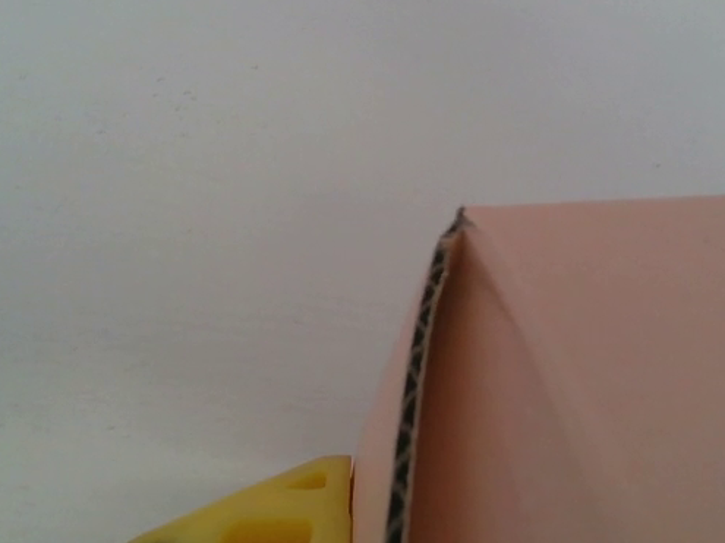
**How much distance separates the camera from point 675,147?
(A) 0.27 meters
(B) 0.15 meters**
A

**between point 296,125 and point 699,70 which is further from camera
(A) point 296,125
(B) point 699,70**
B

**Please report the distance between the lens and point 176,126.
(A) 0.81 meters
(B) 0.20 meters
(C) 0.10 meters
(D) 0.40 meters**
B

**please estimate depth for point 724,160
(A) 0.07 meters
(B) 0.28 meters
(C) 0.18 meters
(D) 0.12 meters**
B

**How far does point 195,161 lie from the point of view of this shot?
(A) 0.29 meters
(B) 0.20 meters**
B

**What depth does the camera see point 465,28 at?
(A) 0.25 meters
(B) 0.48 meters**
A

